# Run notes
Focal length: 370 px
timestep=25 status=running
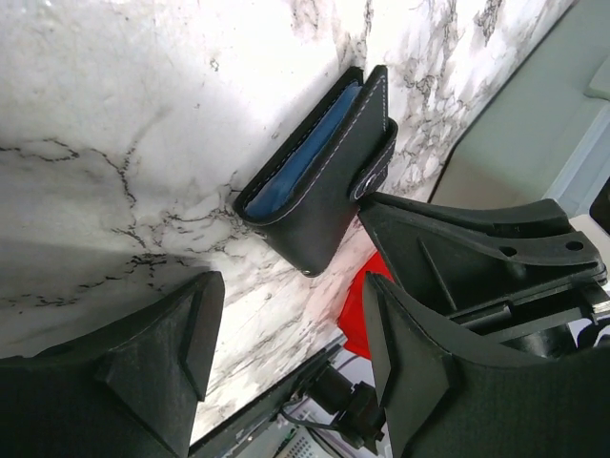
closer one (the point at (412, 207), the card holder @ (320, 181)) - the card holder @ (320, 181)
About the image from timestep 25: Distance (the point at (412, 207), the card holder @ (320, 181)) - 0.093 meters
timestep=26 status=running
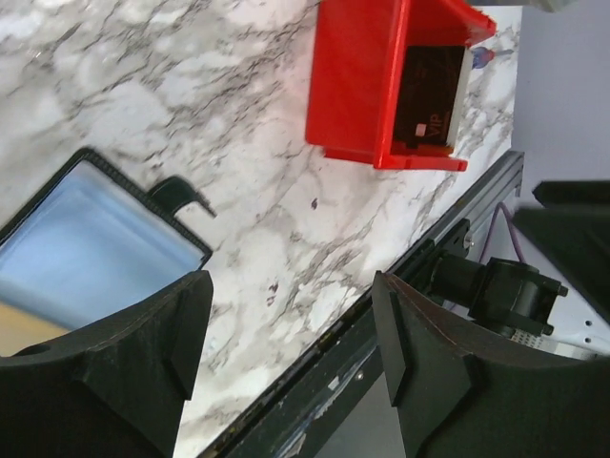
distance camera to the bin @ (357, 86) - 0.247 meters
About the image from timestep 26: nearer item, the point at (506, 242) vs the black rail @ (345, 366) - the black rail @ (345, 366)
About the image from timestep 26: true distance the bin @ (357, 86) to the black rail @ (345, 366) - 0.315 meters
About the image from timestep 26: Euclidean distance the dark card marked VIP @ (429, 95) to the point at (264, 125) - 0.174 meters
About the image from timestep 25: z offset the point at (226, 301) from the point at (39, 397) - 0.129 meters
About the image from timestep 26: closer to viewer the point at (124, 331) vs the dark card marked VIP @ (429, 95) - the point at (124, 331)
